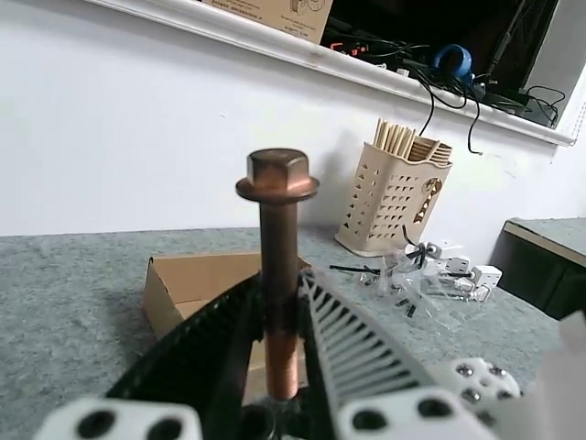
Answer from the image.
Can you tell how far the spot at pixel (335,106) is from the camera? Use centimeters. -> 62.8 centimeters
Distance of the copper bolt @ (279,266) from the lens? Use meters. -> 0.109 meters
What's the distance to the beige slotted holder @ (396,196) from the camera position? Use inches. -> 24.0 inches
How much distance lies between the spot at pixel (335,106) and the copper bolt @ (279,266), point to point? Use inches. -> 21.9 inches
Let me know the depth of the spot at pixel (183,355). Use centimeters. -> 9.1 centimeters
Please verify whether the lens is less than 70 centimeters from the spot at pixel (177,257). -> yes
